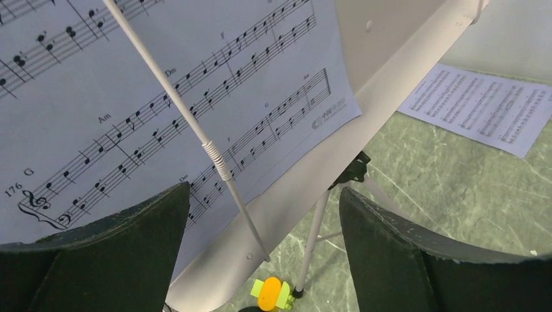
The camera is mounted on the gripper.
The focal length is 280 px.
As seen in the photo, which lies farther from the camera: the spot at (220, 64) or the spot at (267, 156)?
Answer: spot at (267, 156)
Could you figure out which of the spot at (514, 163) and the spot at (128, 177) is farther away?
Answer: spot at (514, 163)
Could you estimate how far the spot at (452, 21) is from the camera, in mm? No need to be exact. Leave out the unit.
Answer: 262
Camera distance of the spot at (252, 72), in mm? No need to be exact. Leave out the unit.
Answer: 153
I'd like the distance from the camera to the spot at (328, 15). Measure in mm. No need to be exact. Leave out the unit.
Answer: 173
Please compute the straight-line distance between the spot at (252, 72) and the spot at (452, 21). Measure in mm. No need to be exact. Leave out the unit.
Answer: 226
